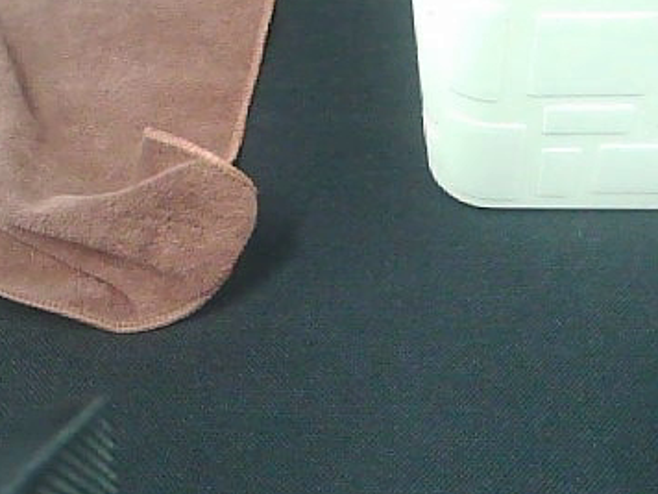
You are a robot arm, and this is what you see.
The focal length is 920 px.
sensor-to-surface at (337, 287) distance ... 41.9cm
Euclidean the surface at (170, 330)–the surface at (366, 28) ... 21.3cm
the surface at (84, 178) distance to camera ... 46.4cm
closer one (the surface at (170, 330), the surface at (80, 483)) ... The surface at (80, 483)
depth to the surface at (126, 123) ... 48.6cm
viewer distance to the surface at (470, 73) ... 37.2cm
